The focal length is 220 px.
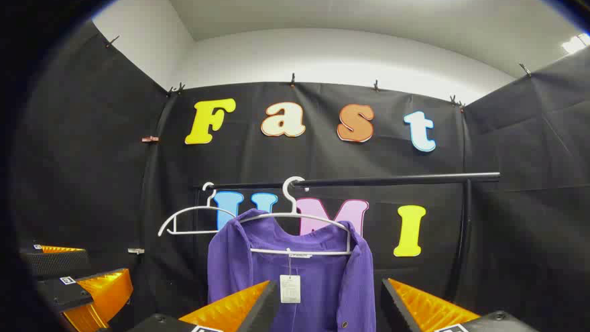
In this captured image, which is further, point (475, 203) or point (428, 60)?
point (428, 60)

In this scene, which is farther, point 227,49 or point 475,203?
point 227,49

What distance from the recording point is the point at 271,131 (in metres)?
1.115

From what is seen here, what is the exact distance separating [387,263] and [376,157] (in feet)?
2.051

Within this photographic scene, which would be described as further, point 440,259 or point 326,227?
point 440,259

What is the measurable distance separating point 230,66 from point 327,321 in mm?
1838

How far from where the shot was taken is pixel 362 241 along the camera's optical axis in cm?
46.3

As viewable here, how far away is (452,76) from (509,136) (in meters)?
1.140

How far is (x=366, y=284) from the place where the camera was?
418 millimetres

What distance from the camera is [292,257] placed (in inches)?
18.58

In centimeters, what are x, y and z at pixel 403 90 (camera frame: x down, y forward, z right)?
(-58.8, 119.4, 68.3)

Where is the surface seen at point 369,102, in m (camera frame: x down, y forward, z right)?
(-0.429, 1.138, 0.412)

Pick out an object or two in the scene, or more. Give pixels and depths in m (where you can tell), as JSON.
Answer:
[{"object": "empty white hanger", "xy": [193, 216]}, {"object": "black rail", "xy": [367, 180], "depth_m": 0.394}, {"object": "purple ribbed jacket", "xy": [307, 304], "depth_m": 0.455}]

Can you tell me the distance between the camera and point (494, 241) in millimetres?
654

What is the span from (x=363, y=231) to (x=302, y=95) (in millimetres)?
899

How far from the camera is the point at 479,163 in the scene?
89.8 centimetres

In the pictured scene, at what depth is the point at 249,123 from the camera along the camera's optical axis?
112.8cm

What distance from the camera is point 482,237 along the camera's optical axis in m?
0.742
